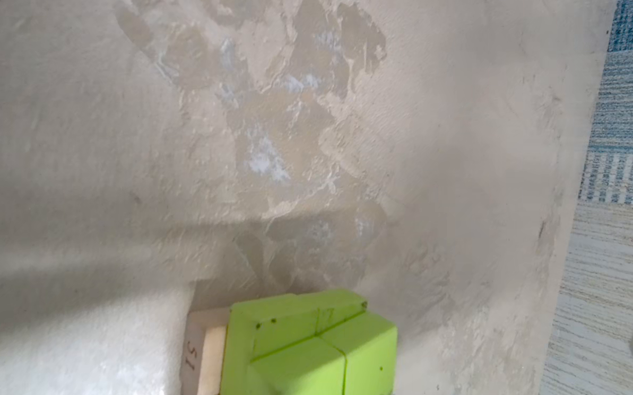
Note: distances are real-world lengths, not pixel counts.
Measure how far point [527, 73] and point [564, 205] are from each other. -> 23.3 cm
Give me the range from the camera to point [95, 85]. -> 9.6 cm
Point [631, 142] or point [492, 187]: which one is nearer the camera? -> point [492, 187]
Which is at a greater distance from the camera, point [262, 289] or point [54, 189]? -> point [262, 289]
